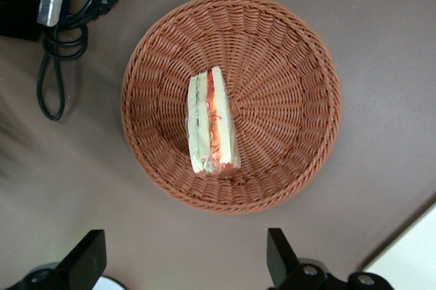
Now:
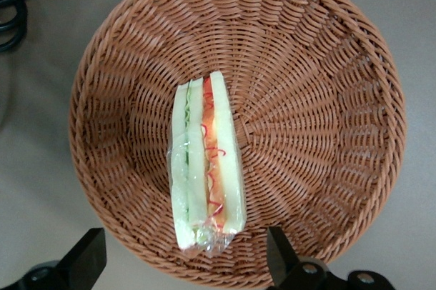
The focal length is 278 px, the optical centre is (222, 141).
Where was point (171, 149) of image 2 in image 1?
[188, 117]
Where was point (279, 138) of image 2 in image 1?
[261, 110]
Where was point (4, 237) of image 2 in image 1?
[74, 188]
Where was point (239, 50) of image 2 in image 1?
[231, 51]
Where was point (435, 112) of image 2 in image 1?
[373, 89]
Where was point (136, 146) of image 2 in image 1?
[164, 119]
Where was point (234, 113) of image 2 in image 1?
[229, 94]
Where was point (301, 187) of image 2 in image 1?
[278, 145]
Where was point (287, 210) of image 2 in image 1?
[270, 162]
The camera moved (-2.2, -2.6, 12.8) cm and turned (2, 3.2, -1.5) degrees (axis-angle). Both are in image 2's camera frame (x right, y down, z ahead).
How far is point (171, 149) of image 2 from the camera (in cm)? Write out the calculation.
In image 1: (188, 117)
Lens distortion: small
Corrected for the turn = (188, 117) rotated by (-2, -3.2, 1.5) degrees = (173, 126)
Disparity in y = 126 - 149 = -23 px
Pixels from centre = 126 - 141 = -15 px
Depth = (focal length · move down - pixels from centre · move ahead) / disparity = (278 · (-2.6) - (-15) · 12.8) / (-23) = (-722.8 - (-192)) / (-23) = -530.8 / (-23) = 23.1 cm
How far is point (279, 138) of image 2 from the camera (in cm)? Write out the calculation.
In image 1: (261, 110)
Lens distortion: small
Corrected for the turn = (261, 110) rotated by (-2, -3.2, 1.5) degrees = (246, 121)
Disparity in x = 246 - 279 = -33 px
Pixels from centre = 246 - 222 = 24 px
Depth = (focal length · move right - pixels from centre · move ahead) / disparity = (278 · (-2.2) - 24 · 12.8) / (-33) = (-611.6 - 307.2) / (-33) = -918.8 / (-33) = 27.8 cm
